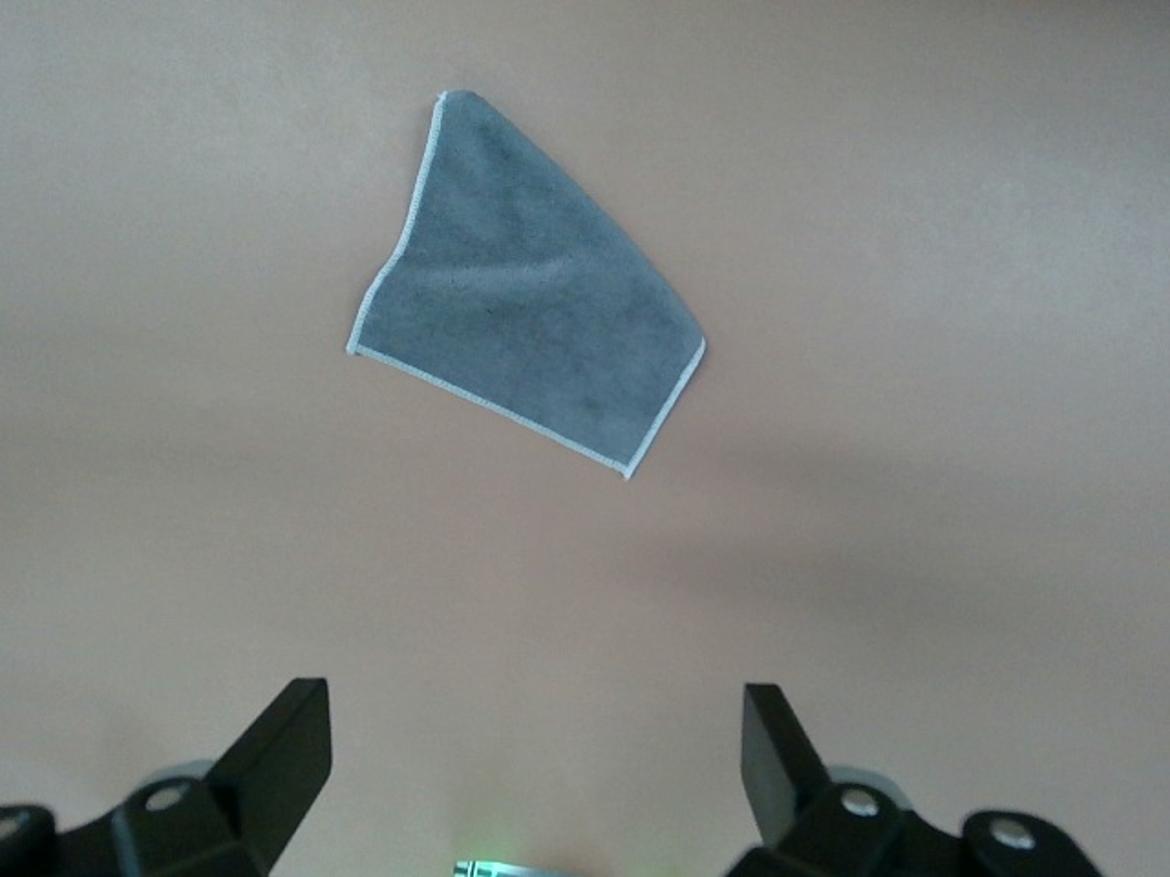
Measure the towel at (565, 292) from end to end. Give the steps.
True size ≈ 24.1 cm
Edges: (406, 220), (702, 355)
Size in the image = √((702 - 406)² + (355 - 220)²) = 325 px
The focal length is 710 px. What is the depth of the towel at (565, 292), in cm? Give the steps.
Distance from the camera = focal length · true size / size in the image = 710 · 24.1 / 325 = 52.6 cm
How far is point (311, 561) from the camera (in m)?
0.584
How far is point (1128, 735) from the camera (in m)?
0.624
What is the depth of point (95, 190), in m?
0.512
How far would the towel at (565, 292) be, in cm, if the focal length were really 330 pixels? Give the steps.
Distance from the camera = focal length · true size / size in the image = 330 · 24.1 / 325 = 24.5 cm
